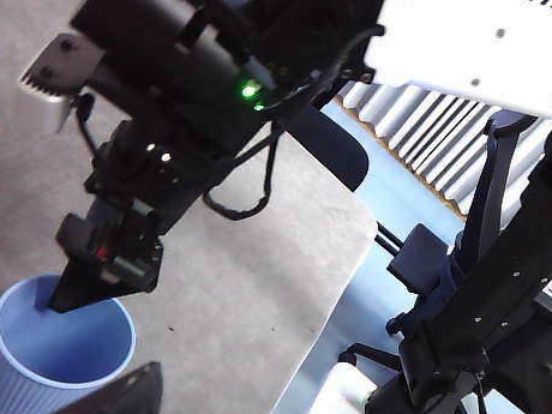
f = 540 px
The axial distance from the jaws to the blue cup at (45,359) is 230 millimeters.
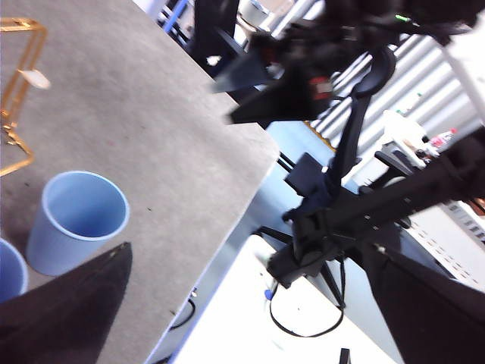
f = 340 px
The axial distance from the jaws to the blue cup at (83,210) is 246 millimeters.
